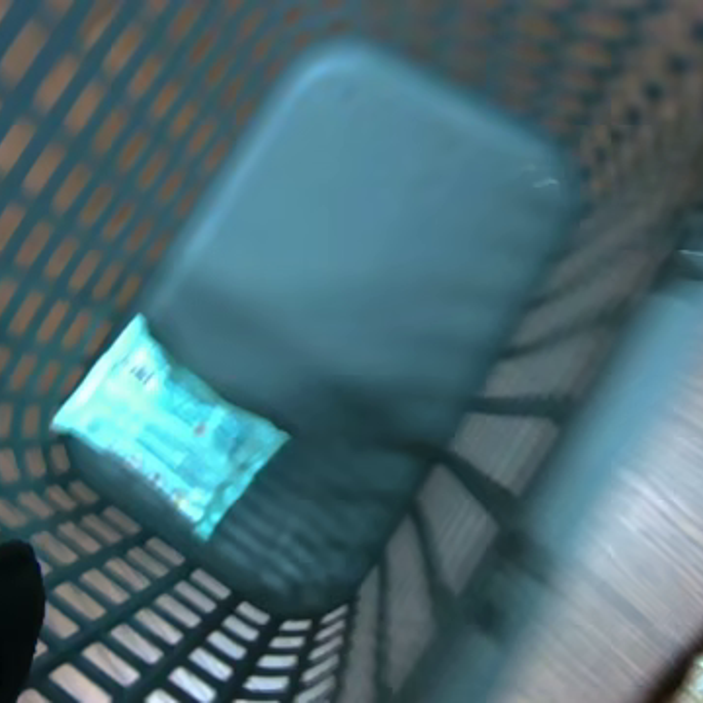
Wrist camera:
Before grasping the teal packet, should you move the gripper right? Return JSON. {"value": false}
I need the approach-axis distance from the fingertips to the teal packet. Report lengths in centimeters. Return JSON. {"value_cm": 26.2}
